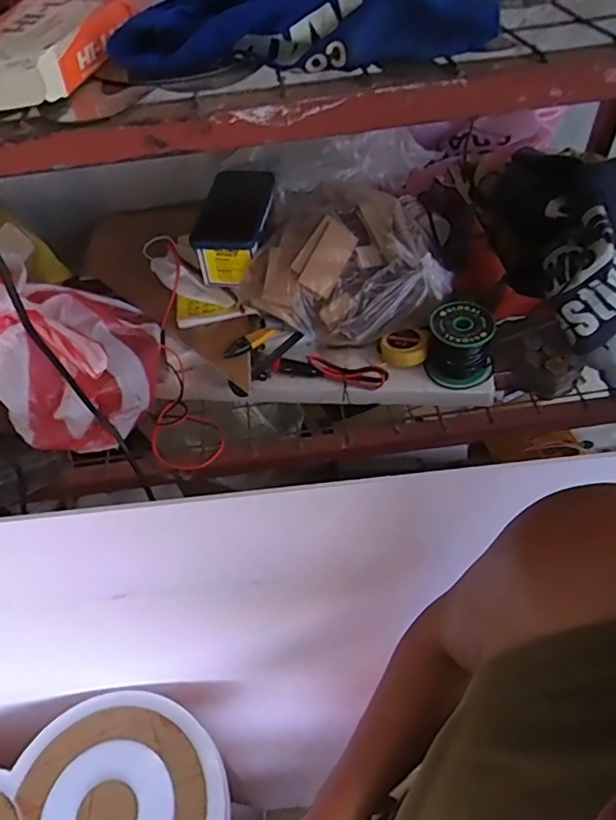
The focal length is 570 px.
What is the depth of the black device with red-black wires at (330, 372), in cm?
68.3
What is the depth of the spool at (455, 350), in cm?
66.5
